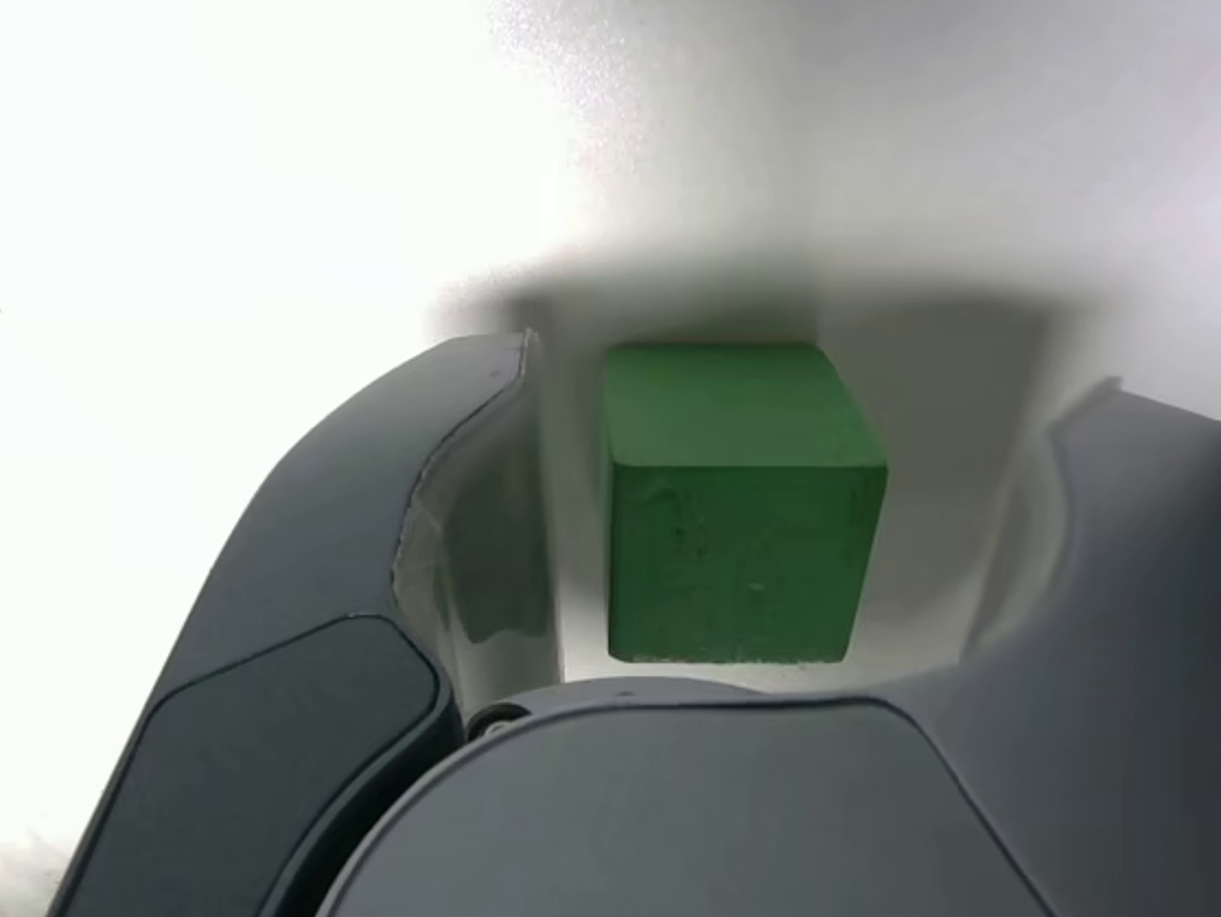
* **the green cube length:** 5.3 centimeters
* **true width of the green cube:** 3.8 centimeters
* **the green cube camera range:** 11.9 centimeters
